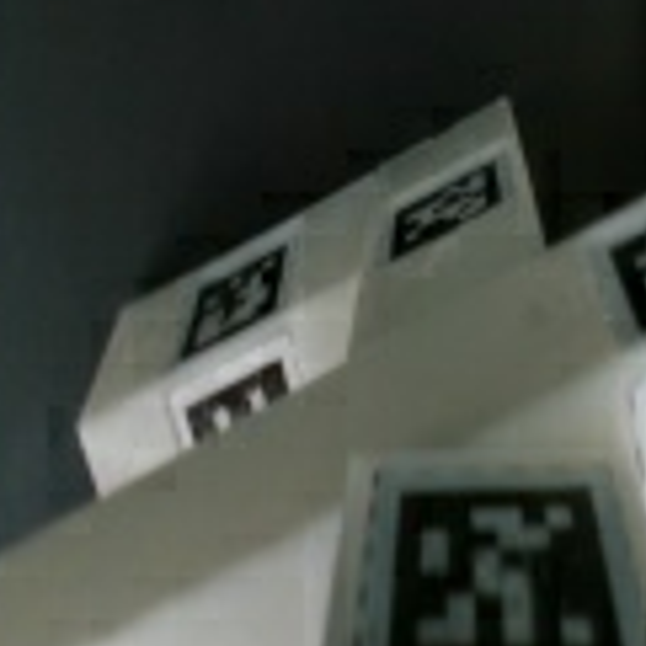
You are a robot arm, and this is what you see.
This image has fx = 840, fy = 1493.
Which one is more in the foreground, the surface at (339, 387) or the surface at (130, 109)?
Answer: surface at (339, 387)
the depth at the surface at (461, 40)? In mm, please. Just the number.
Answer: 180
Range to the surface at (205, 643)? In mm, please. Just the number.
Answer: 99
